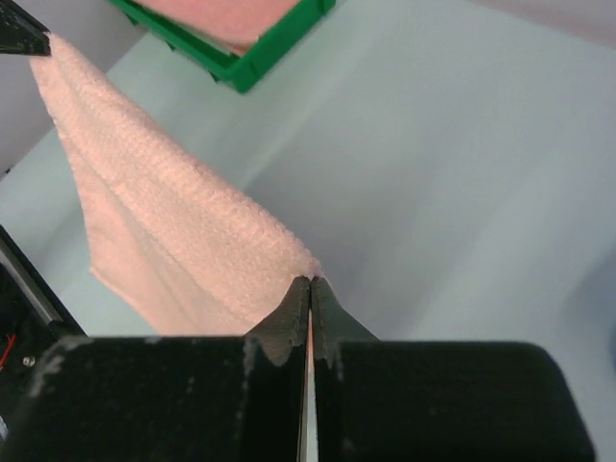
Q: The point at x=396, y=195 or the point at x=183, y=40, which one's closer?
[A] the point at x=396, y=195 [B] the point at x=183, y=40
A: [A] the point at x=396, y=195
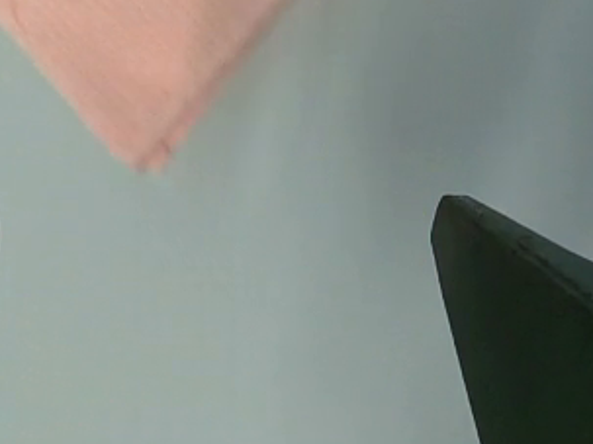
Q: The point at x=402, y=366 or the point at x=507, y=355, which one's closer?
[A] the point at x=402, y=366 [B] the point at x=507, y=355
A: [B] the point at x=507, y=355
